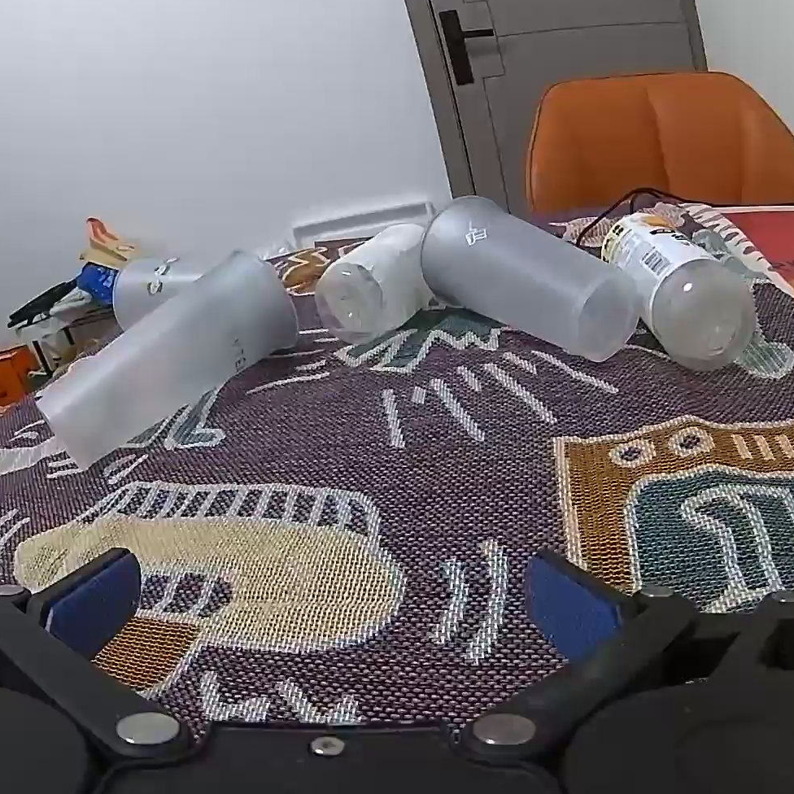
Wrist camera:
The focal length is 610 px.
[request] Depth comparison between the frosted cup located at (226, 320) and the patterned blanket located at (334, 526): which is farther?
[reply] The frosted cup
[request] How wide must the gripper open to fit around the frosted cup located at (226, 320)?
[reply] 69 mm
